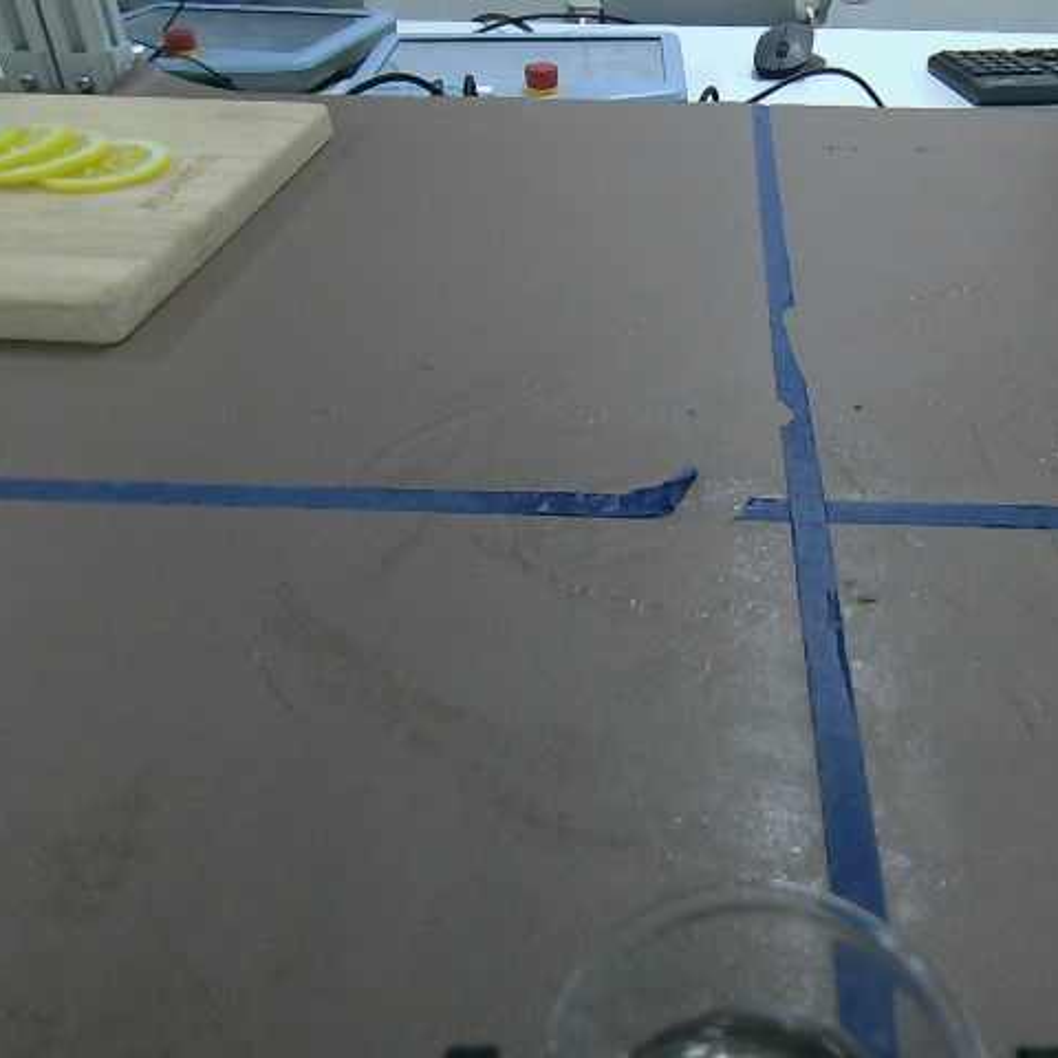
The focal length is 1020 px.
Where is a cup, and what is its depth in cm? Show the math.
Position in the image: (768, 968)
Edges: (574, 969), (933, 969)
Apparent size = 933 - 574 = 359 px
Physical size ≈ 6.5 cm
Distance = focal length * physical size / apparent size = 1020 * 6.5 / 359 = 18.5 cm
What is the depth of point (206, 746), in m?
0.22
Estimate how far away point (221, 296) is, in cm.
39.5
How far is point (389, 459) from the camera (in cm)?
31.0
